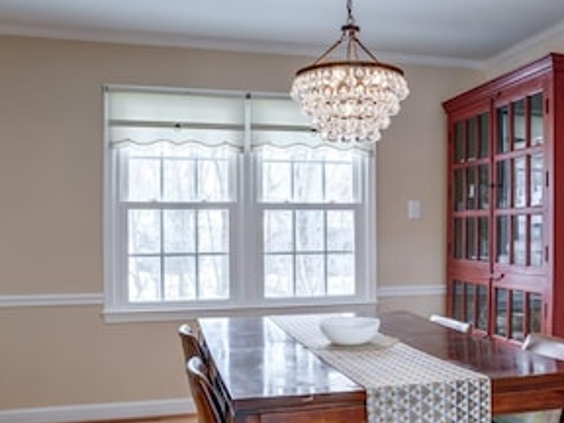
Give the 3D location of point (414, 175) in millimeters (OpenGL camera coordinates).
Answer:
(977, 261, -4608)

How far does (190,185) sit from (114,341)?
114 cm

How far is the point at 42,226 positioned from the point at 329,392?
2.93 metres

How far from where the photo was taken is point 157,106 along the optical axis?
14.1ft

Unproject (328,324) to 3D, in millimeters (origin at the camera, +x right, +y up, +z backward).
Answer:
(181, -433, -2402)

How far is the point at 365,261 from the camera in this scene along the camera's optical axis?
14.9 ft

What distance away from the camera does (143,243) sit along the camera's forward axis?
4314 millimetres

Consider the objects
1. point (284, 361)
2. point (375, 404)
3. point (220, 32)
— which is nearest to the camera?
point (375, 404)

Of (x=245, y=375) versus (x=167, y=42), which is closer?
(x=245, y=375)

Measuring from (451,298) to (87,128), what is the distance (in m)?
2.73

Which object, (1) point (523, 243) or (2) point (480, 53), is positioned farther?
(2) point (480, 53)

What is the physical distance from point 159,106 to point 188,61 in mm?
364

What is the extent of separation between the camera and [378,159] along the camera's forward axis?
456 cm

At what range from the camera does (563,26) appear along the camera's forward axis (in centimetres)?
380

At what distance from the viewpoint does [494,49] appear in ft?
14.6

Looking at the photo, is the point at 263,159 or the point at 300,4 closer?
the point at 300,4

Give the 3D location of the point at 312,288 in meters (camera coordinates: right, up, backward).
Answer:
(0.23, -0.55, -4.48)

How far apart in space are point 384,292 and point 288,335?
80.0 inches

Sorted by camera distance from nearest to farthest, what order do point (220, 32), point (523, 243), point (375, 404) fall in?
point (375, 404) → point (523, 243) → point (220, 32)

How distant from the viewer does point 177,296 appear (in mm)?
4312

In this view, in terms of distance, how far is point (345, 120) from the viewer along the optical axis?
2.50 m

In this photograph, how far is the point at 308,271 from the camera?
4.48 m

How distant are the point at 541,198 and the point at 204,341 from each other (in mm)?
1953
